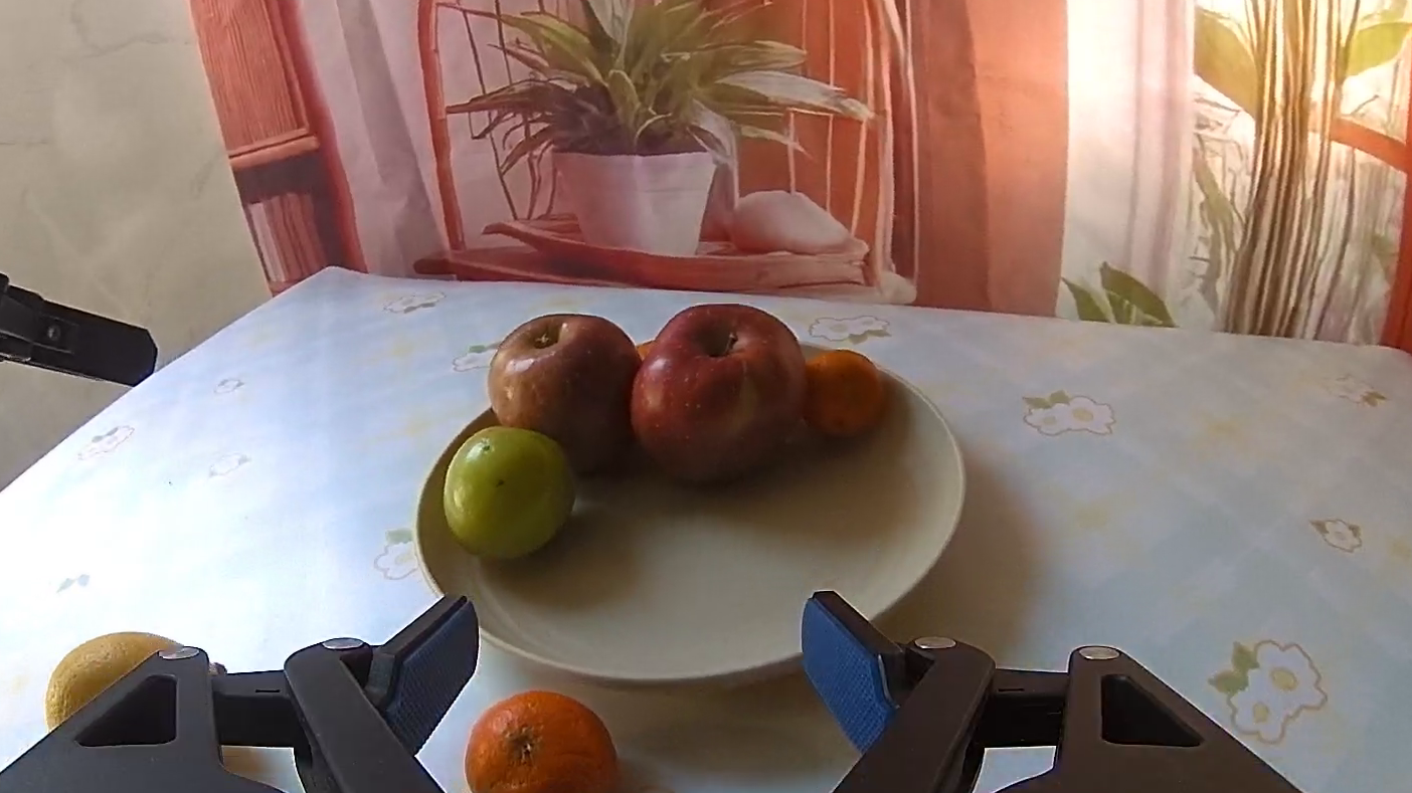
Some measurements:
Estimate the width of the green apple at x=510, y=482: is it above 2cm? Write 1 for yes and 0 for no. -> 1
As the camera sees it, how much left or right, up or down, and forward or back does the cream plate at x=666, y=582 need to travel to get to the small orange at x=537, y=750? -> Left: 3.3cm, then down: 2.5cm, then back: 8.0cm.
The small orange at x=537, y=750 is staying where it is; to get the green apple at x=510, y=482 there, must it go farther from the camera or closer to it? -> Closer.
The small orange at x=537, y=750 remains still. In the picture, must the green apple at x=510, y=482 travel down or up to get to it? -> Down.
